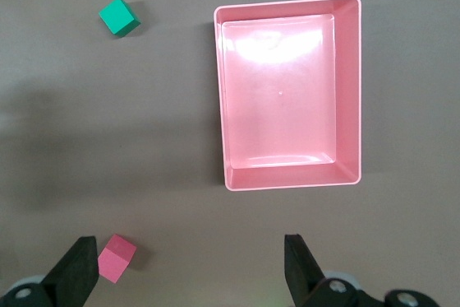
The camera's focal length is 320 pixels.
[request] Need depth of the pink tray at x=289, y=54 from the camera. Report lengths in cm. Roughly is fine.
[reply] 63 cm
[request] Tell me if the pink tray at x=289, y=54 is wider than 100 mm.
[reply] Yep
